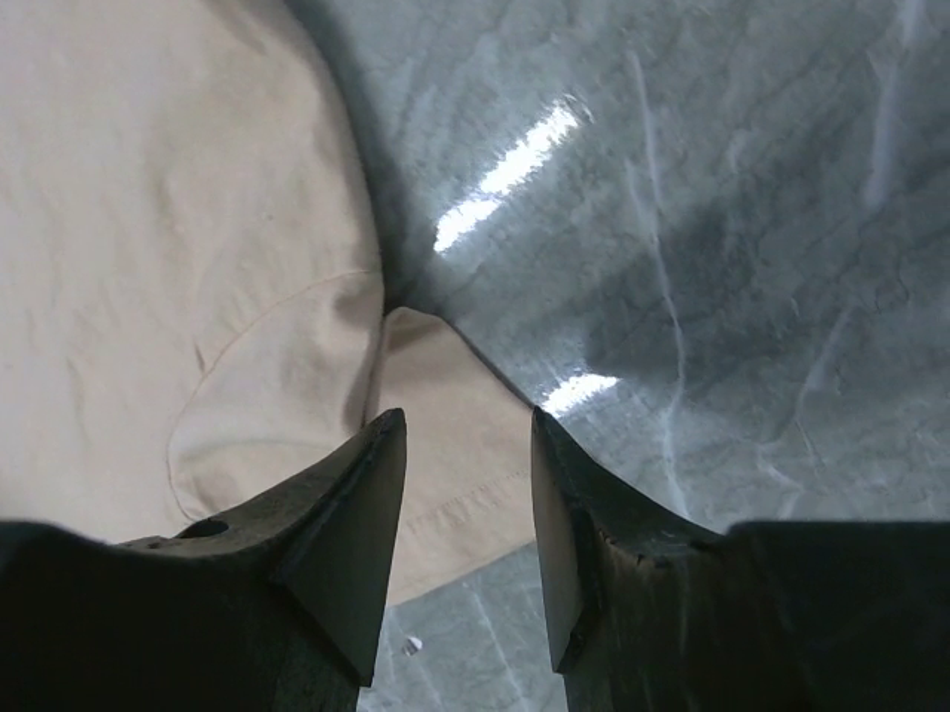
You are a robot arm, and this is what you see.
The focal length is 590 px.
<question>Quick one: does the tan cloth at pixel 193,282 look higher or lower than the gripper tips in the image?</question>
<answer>higher</answer>
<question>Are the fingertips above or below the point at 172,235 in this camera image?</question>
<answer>below</answer>
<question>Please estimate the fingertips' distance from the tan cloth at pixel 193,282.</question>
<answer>0.133 m</answer>
